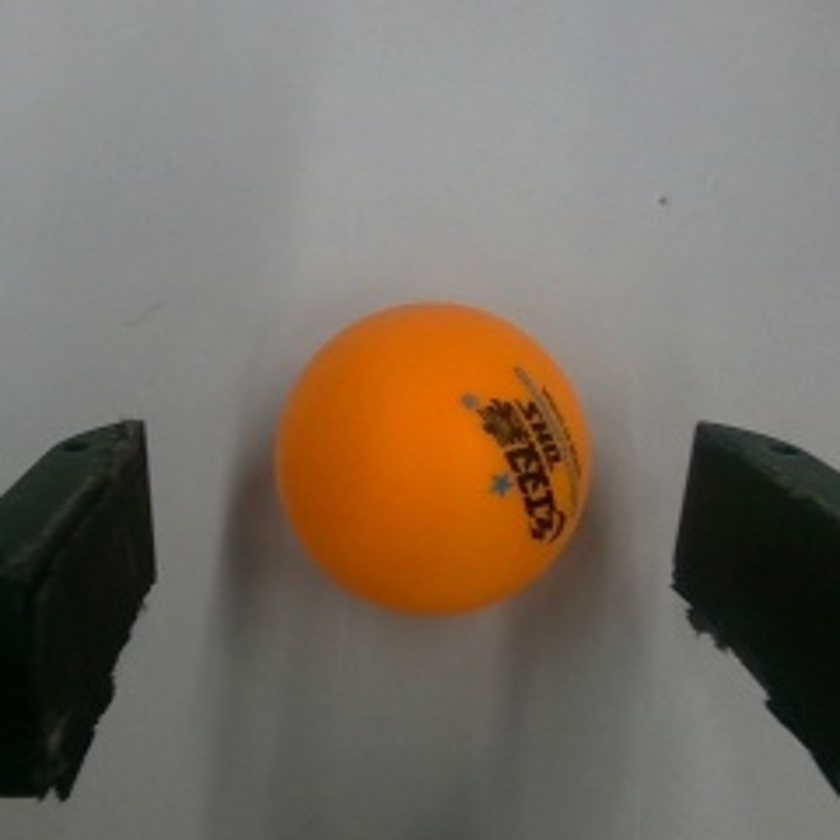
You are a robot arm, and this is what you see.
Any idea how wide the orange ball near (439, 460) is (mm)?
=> Looks like 37 mm.
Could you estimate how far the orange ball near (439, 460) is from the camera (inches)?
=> It's about 3.2 in away.
